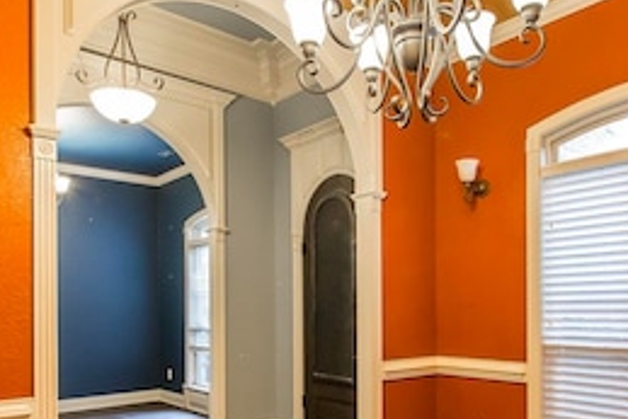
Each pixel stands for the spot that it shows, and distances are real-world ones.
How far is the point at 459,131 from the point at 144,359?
5.59 metres

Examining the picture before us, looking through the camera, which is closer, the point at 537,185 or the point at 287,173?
the point at 537,185

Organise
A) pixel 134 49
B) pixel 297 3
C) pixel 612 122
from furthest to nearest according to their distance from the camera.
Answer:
pixel 134 49
pixel 612 122
pixel 297 3

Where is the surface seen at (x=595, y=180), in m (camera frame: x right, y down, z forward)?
(1.56, -0.13, 3.22)

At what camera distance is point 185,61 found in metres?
5.23

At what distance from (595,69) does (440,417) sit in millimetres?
2349

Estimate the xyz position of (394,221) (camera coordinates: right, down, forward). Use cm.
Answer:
(54, 11, 383)

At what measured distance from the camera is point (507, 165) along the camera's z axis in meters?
3.68

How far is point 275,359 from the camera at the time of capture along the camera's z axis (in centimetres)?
560

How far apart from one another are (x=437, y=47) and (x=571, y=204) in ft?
5.64

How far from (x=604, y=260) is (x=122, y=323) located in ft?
20.7

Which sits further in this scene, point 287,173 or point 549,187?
point 287,173

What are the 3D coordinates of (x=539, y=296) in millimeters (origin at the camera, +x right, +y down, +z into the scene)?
(1344, 536, 3365)

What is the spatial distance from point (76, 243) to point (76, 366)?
154 cm

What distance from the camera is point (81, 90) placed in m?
5.10

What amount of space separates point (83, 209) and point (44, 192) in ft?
18.2

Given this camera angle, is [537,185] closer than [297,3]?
No

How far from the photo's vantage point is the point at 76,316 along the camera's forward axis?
747 cm

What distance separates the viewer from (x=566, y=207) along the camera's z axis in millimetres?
3340

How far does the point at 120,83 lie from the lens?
16.7 feet

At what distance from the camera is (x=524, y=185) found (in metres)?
3.56

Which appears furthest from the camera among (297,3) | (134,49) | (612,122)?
(134,49)

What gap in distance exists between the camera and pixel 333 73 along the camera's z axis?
12.6ft
